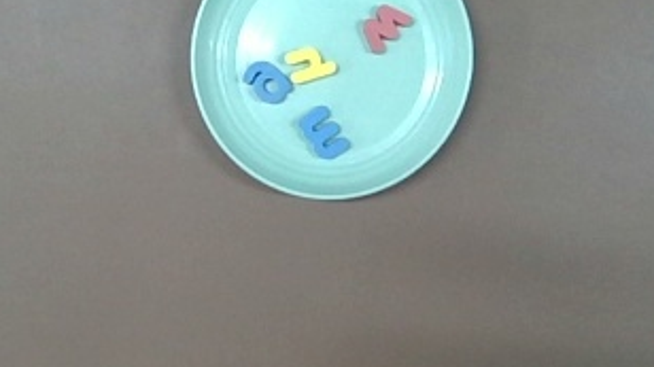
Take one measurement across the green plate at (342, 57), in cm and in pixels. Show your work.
True size ≈ 19.8 cm
Edge pixels: (192, 57), (472, 57)
Size in pixels = 472 − 192 = 280 px
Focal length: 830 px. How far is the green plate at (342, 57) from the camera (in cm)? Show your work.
Distance from the camera = focal length × true size ÷ size in pixels = 830 × 19.8 ÷ 280 = 58.7 cm
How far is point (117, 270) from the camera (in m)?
0.631
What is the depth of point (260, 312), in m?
0.634
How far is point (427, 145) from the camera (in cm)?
59.0
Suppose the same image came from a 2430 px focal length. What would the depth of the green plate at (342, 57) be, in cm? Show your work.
Distance from the camera = focal length × true size ÷ size in pixels = 2430 × 19.8 ÷ 280 = 171.8 cm
